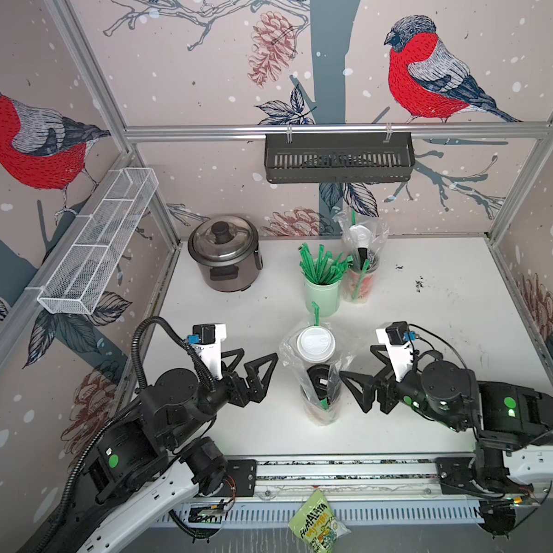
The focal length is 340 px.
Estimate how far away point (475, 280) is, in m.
1.115
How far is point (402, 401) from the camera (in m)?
0.553
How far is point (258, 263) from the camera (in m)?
1.060
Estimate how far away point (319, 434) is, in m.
0.816
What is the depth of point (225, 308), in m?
1.069
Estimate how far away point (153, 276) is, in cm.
116.0
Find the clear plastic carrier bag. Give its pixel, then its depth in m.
(364, 235), 0.992 m
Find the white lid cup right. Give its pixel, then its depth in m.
(362, 234), 0.996 m
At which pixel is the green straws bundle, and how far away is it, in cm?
(324, 269), 98.0 cm
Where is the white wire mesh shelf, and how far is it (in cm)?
(126, 190), 93.1 cm
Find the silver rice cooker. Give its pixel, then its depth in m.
(226, 253), 0.944 m
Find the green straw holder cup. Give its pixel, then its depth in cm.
(326, 297), 92.4 cm
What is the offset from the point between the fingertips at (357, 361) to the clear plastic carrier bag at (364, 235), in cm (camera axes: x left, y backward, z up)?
-6.3, -35.1, 27.3
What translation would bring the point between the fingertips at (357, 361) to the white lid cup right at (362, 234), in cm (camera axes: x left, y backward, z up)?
-5.8, -35.5, 27.8
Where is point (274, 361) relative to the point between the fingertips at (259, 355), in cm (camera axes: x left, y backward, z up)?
-3.4, 4.0, 0.0
